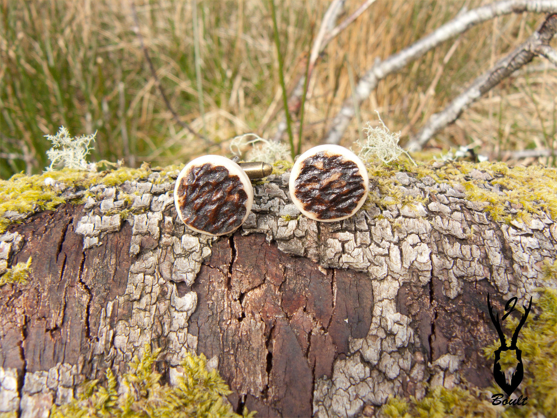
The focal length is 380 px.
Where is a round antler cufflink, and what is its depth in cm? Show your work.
Pixel: (216, 193)
Edges: (178, 216), (268, 164)
Span in pixels = √((268 - 178)² + (216 - 164)²) = 104 px
True span ≈ 2.5 cm
Depth = focal length · true span / span in pixels = 380 · 2.5 / 104 = 9.1 cm
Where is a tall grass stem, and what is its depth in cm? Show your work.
Pixel: (303, 105)
Edges: (298, 153), (310, 43)
Span in pixels = √((310 - 298)² + (153 - 43)²) = 111 px
True span ≈ 3.8 cm
Depth = focal length · true span / span in pixels = 380 · 3.8 / 111 = 13.0 cm
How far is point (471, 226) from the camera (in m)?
0.09
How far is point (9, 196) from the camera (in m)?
0.09
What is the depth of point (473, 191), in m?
0.10
